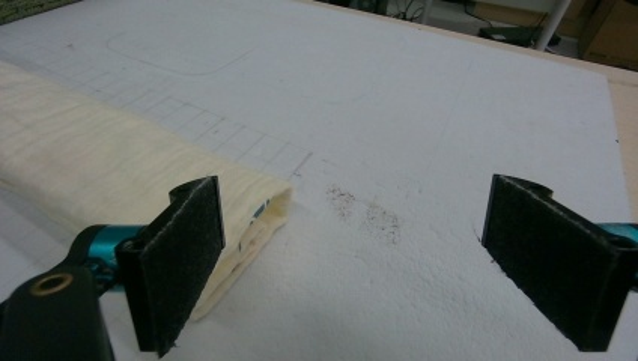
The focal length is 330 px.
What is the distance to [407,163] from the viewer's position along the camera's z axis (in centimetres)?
22.3

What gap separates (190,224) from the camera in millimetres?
81

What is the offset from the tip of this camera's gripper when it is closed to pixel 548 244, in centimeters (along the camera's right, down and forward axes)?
(4.3, 0.8, -3.9)

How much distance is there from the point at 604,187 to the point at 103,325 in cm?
27.6

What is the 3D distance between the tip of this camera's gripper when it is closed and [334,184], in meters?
0.095

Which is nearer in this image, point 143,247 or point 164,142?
point 143,247

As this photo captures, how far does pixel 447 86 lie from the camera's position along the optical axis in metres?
0.297

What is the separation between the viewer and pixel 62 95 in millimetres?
221

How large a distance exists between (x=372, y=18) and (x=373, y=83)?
0.161 meters

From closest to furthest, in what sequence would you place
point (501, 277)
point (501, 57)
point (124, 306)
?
point (124, 306)
point (501, 277)
point (501, 57)

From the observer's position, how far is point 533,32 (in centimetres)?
196.4

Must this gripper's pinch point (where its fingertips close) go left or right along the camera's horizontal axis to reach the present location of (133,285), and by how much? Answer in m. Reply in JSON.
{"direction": "left", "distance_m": 0.045}

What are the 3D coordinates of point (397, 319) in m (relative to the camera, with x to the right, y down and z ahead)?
(0.036, 0.064, 0.149)

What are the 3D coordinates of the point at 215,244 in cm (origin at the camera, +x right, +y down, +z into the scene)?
(-3.1, 1.9, 9.8)

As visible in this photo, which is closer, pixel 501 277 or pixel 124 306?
pixel 124 306

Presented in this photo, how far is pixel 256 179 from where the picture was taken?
166mm

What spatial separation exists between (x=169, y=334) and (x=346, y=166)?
0.163 metres

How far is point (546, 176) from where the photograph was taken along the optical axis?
0.718 ft

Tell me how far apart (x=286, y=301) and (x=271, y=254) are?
2.7cm

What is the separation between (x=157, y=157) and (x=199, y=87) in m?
0.120

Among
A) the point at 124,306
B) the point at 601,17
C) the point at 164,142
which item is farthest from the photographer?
the point at 601,17

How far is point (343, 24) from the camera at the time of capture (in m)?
0.393

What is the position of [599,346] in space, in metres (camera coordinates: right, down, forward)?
(0.056, 0.033, 0.065)

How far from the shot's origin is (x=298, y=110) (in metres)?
0.263

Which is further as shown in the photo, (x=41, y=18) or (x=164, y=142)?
(x=41, y=18)

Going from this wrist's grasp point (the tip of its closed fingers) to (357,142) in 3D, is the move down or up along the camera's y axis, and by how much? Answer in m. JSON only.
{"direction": "up", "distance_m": 0.034}

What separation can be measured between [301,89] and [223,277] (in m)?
0.183
